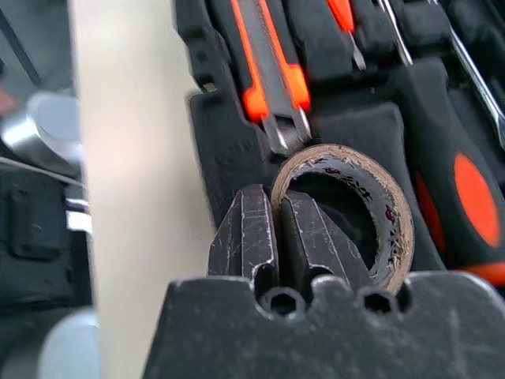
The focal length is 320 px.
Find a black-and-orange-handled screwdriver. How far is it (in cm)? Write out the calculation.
Position in the image: (251, 25)
Edge pixels: (239, 81), (298, 62)
Apparent span = sqrt((298 - 239)**2 + (81 - 62)**2) = 62 px
True span ~ 2.8 cm
Distance = focal length * true span / apparent span = 320 * 2.8 / 62 = 14.5 cm
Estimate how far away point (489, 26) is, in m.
0.136
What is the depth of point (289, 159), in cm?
10.6
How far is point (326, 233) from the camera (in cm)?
7.1
